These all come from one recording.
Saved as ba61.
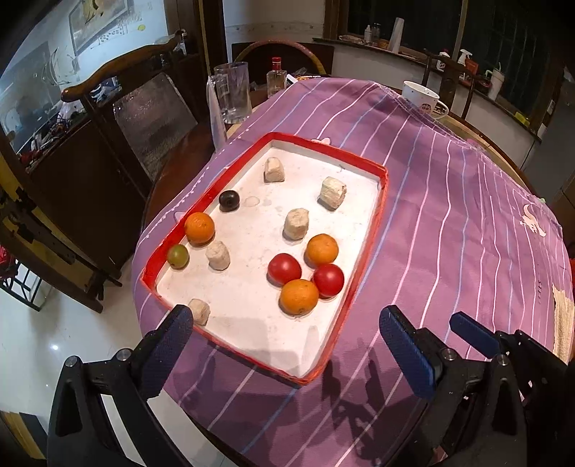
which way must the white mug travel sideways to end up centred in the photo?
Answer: left
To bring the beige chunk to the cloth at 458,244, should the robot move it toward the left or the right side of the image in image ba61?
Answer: right
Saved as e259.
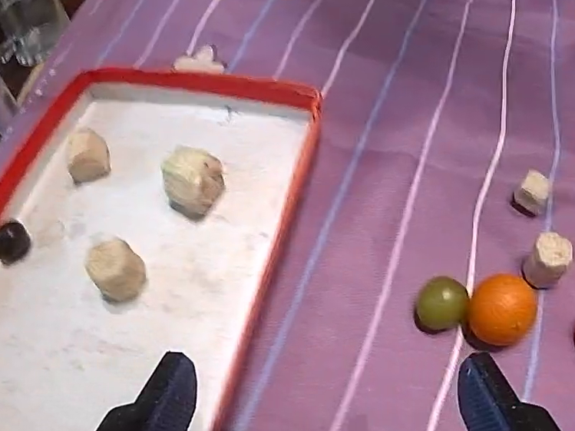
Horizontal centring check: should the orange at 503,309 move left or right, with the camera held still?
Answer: left
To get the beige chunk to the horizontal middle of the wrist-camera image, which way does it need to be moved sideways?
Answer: right
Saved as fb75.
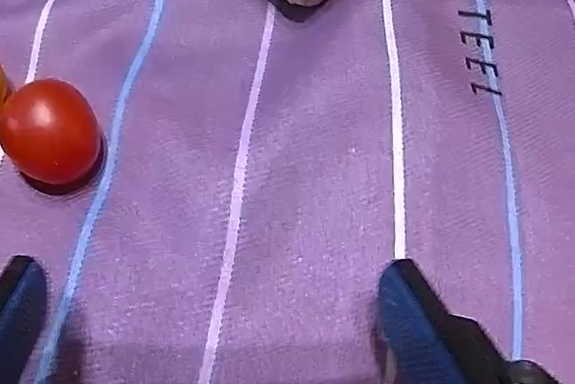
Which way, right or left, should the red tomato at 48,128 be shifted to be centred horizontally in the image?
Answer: right
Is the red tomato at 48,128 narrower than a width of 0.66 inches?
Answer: no
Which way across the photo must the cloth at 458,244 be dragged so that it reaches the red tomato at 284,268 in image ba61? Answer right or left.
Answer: left
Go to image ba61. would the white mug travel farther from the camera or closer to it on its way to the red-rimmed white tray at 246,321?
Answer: closer
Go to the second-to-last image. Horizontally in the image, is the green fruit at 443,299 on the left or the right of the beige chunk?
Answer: right
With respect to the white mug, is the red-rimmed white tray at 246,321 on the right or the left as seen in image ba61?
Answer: left
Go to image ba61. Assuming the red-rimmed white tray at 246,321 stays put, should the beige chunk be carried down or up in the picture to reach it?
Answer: down
